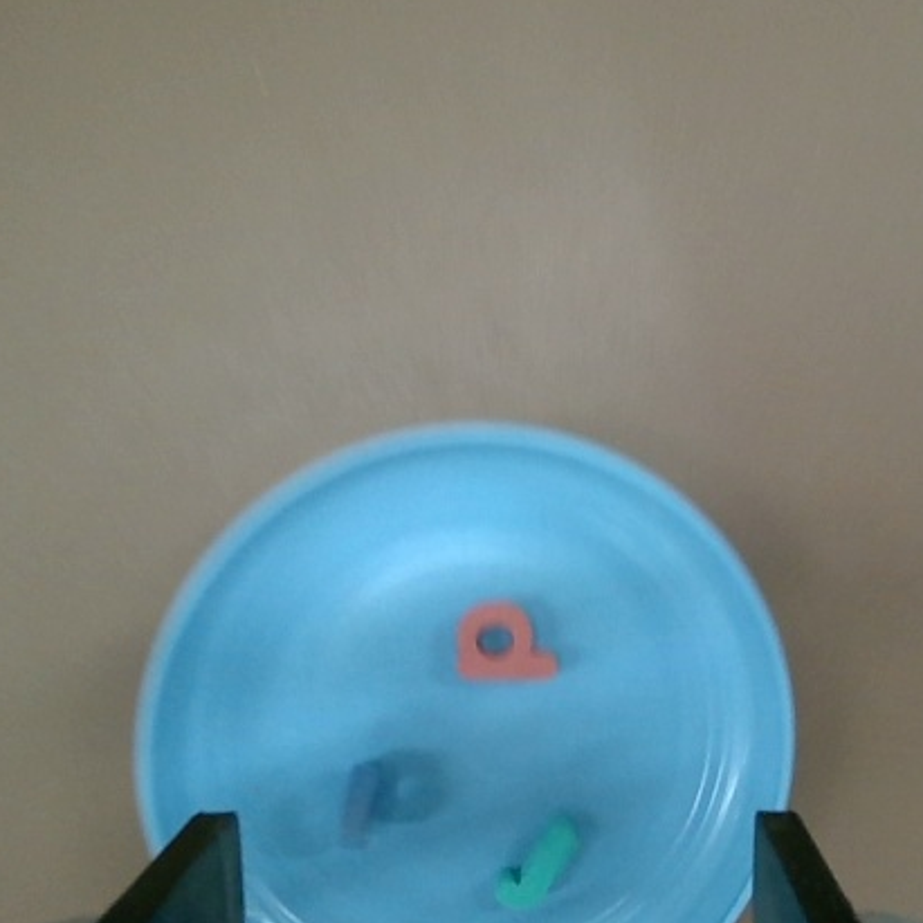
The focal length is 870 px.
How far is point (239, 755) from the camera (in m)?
0.273
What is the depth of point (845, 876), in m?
0.310
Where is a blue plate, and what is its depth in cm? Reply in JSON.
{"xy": [277, 625], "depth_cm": 27.4}
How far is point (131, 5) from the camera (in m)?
0.274
